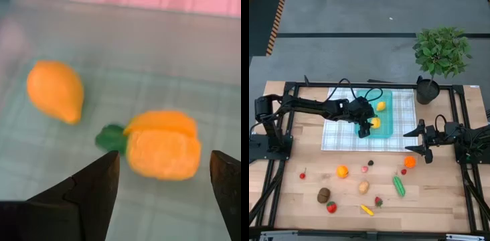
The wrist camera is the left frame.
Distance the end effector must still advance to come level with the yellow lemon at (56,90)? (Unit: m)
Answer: 0.069 m.
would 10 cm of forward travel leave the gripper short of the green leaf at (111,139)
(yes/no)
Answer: No.
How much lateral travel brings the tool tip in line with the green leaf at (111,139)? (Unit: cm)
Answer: Left 3.6 cm.
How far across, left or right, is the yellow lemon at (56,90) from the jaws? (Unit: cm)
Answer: Left 8.0 cm.
